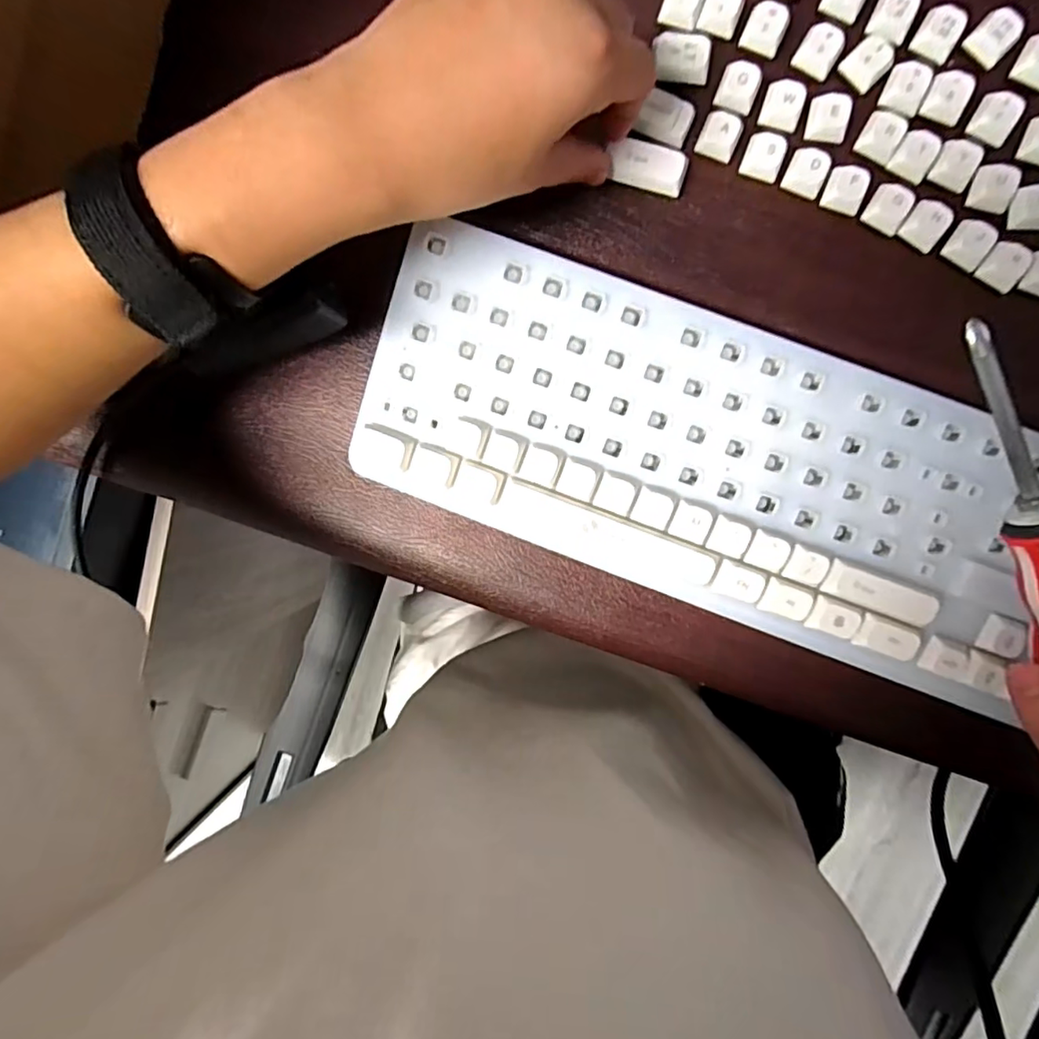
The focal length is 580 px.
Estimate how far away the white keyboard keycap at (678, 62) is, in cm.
26.1
